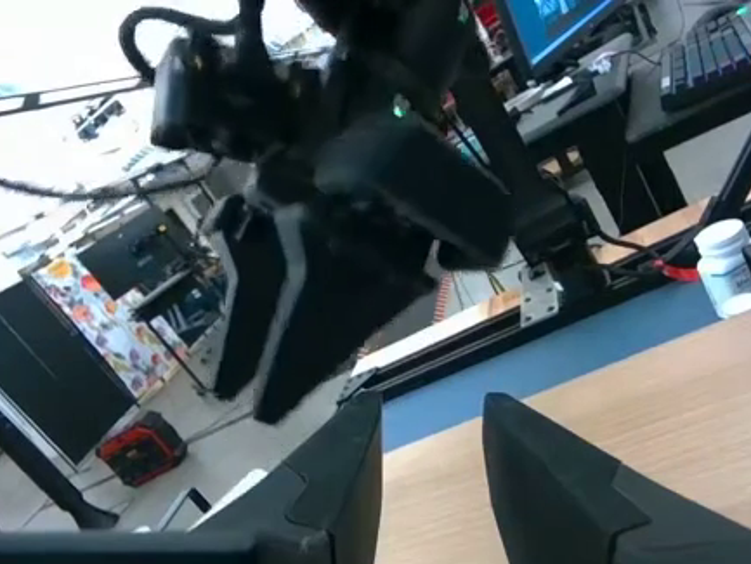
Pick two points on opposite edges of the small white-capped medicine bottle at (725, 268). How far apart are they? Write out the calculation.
True size ≈ 7.1 cm
Edges: (720, 220), (729, 299)
Size in pixels = √((729 - 720)² + (299 - 220)²) = 80 px
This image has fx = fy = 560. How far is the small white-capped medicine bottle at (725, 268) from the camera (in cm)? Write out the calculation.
Distance = focal length · true size / size in pixels = 560 · 7.1 / 80 = 49.7 cm
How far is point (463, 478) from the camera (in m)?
0.294
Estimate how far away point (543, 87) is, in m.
1.124
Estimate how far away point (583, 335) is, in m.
0.632
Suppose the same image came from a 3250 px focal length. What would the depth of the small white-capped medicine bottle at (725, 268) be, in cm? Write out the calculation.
Distance = focal length · true size / size in pixels = 3250 · 7.1 / 80 = 288.4 cm
